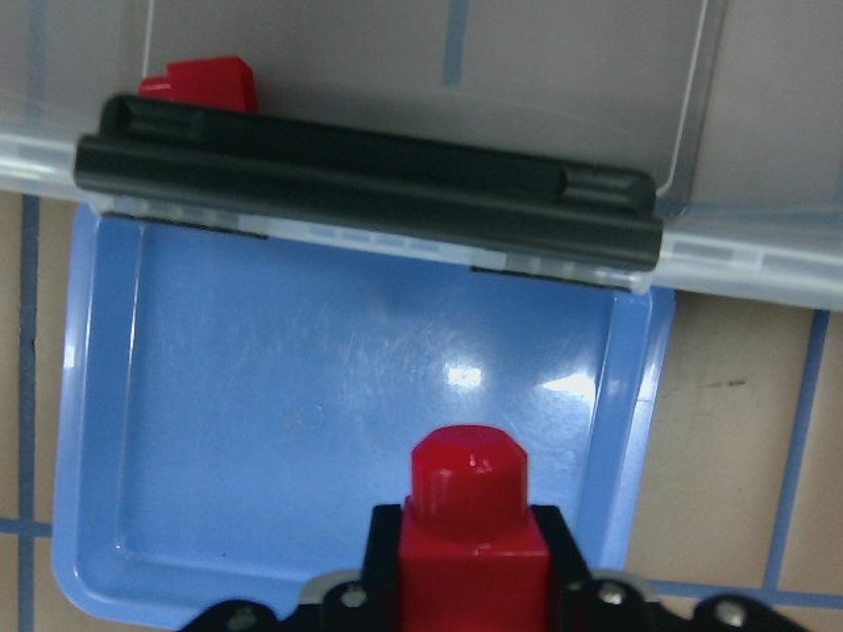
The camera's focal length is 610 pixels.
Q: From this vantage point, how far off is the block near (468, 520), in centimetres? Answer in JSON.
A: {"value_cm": 13}
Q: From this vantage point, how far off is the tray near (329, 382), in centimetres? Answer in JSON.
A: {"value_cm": 37}
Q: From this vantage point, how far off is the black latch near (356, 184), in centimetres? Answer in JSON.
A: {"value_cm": 19}
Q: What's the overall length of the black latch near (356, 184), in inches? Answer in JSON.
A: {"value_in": 7}
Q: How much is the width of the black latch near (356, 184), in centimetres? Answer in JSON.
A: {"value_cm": 3}
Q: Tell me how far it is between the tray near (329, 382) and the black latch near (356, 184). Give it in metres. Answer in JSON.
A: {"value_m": 0.20}
